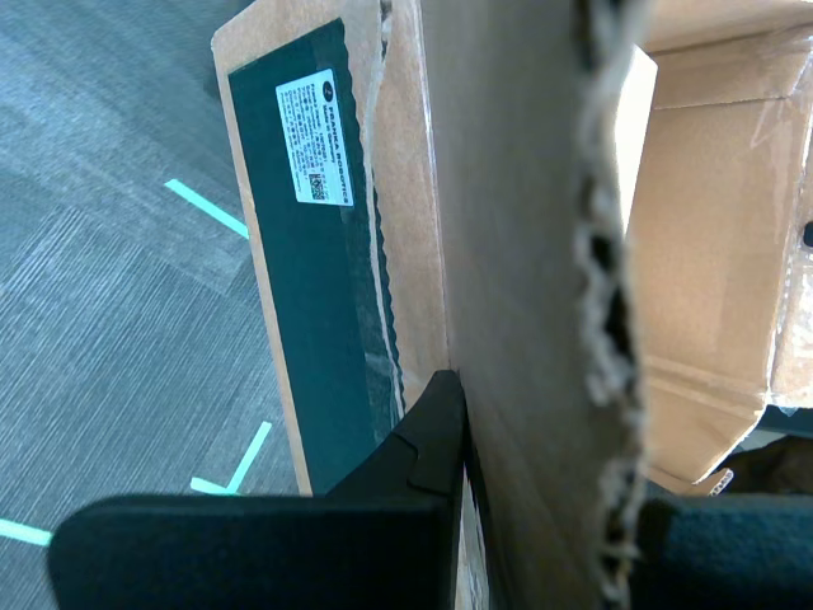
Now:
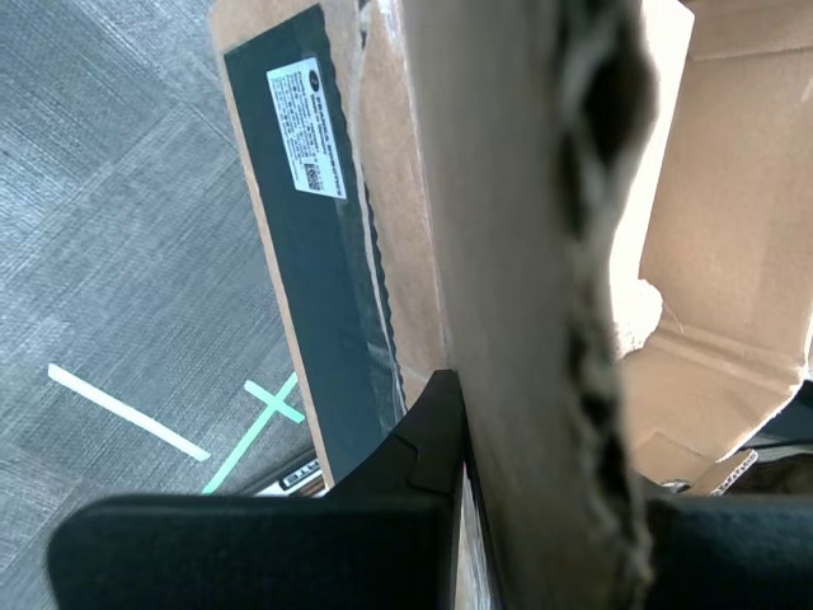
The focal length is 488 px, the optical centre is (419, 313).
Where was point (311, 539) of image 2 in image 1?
on the gripper
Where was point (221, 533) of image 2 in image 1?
on the gripper
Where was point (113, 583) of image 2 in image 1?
on the gripper
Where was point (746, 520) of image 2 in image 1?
on the gripper
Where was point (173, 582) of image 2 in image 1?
on the gripper
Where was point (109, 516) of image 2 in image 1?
on the gripper
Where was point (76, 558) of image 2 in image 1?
on the gripper
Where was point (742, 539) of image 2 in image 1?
on the gripper
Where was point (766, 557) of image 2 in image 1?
on the gripper
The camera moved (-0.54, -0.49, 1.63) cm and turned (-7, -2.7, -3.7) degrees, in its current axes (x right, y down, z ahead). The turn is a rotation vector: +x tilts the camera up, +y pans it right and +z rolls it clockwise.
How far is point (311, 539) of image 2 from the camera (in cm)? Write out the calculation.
Match in image 1: it moves with the camera, so can't triangulate
Estimated depth ≈ 3.1 cm
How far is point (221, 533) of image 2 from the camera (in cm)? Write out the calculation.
Match in image 1: it moves with the camera, so can't triangulate
Estimated depth ≈ 3.1 cm
